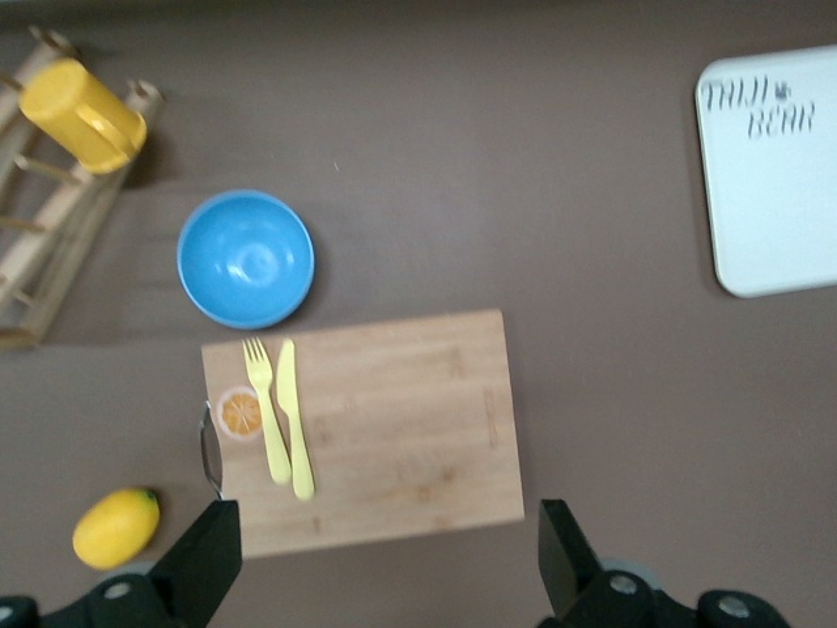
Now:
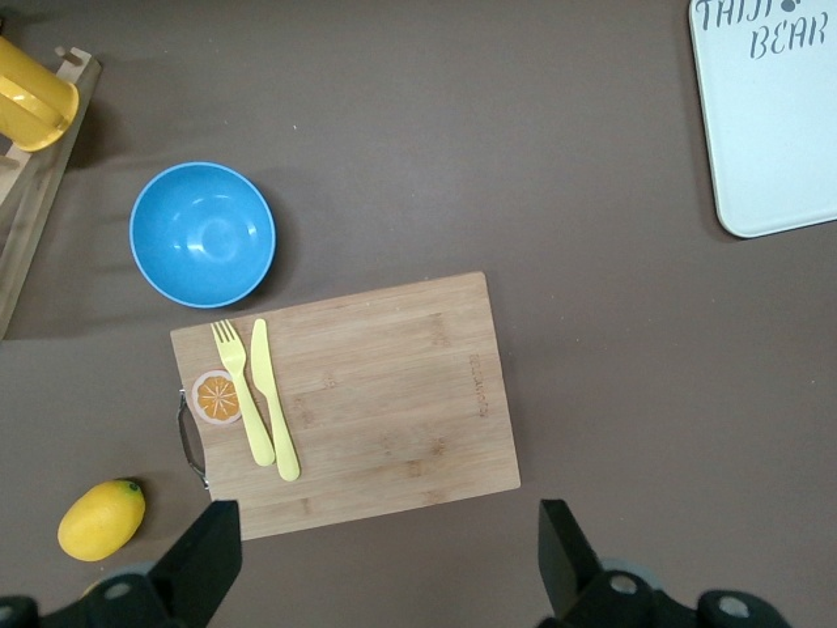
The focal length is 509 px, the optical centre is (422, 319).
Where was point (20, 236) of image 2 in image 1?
[70, 247]
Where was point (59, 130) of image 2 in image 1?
[125, 154]
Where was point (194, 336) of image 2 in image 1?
[224, 353]
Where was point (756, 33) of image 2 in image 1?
[753, 116]
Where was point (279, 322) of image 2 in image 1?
[307, 345]
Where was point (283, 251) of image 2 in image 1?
[317, 279]
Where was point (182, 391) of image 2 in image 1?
[207, 405]
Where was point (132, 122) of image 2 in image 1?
[186, 151]
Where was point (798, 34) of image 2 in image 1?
[789, 120]
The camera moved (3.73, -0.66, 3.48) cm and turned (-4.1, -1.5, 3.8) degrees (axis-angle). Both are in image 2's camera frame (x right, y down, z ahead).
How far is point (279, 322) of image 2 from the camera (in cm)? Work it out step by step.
In image 1: (307, 345)
Lens distortion: small
Without the rotation = (307, 345) rotated by (4.1, 1.5, -3.8) degrees = (322, 316)
Shift in x = 322 - 279 = 43 px
Pixels from centre = 322 - 422 = -100 px
Depth = (focal length * move right - pixels from centre * move ahead) / shift = (509 * 3.73 - (-100) * 3.48) / 43 = (1898.57 - (-348)) / 43 = 2246.57 / 43 = 52.2 cm
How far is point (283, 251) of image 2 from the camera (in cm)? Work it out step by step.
In image 1: (317, 279)
Lens distortion: small
Without the rotation = (317, 279) rotated by (4.1, 1.5, -3.8) degrees = (326, 249)
Shift in x = 326 - 283 = 43 px
Pixels from centre = 326 - 422 = -96 px
Depth = (focal length * move right - pixels from centre * move ahead) / shift = (509 * 3.73 - (-96) * 3.48) / 43 = (1898.57 - (-334.08)) / 43 = 2232.65 / 43 = 51.9 cm
